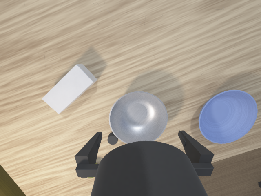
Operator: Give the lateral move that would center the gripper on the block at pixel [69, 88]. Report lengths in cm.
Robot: 15.6 centimetres to the left.
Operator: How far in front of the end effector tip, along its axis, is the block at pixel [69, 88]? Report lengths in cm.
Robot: About 14.6 centimetres.
